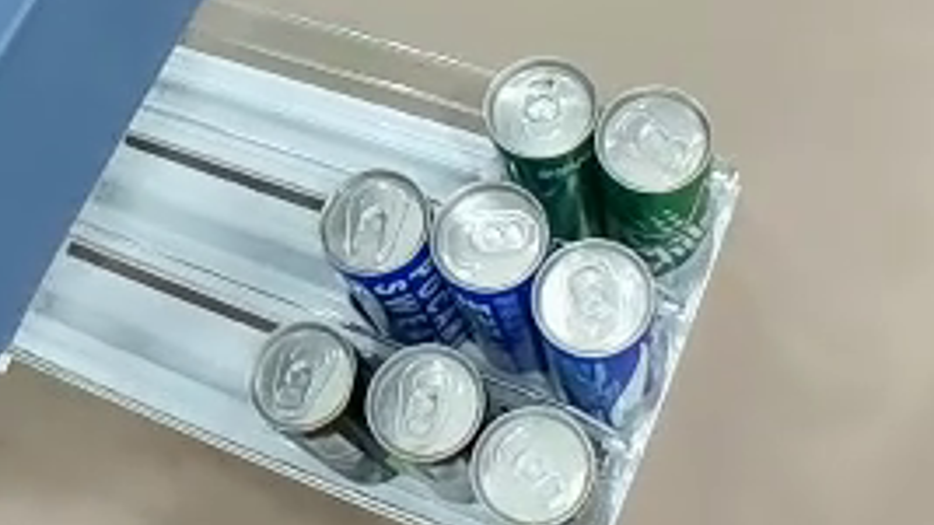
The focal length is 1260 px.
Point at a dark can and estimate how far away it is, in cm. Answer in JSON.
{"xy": [379, 211], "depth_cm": 55.6}
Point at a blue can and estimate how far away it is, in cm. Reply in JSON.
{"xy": [596, 295], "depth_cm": 51.2}
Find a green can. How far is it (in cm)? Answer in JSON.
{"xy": [652, 148], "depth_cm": 53.2}
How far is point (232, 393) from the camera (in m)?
0.687
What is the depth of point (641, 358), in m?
0.564
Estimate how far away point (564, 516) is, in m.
0.499
